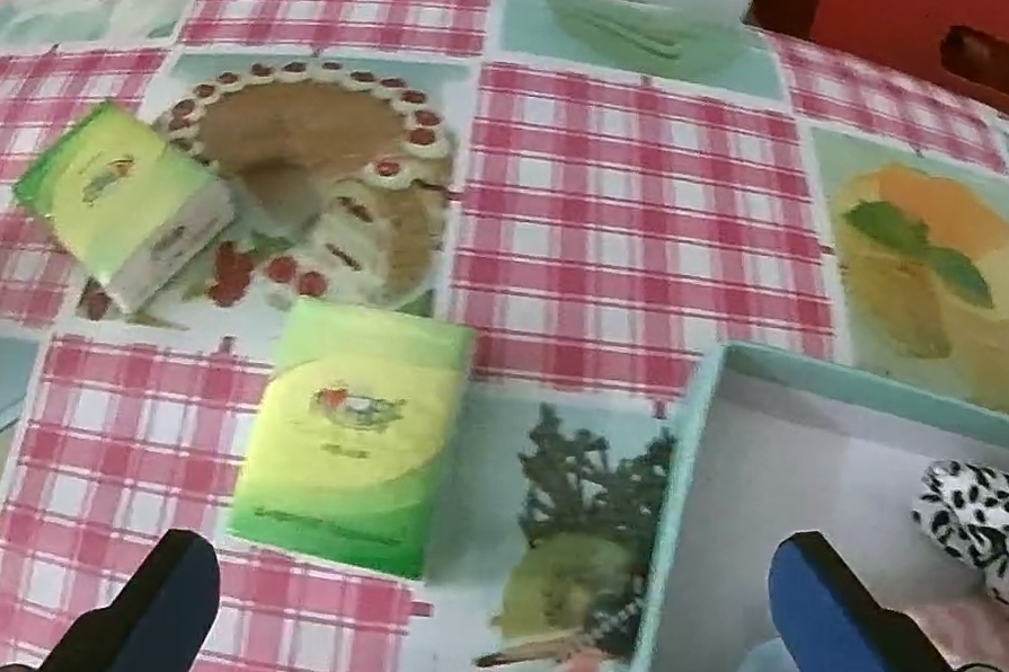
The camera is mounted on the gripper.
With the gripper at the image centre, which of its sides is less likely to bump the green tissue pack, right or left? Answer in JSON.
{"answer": "right"}
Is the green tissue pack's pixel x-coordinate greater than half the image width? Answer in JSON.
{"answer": "no"}
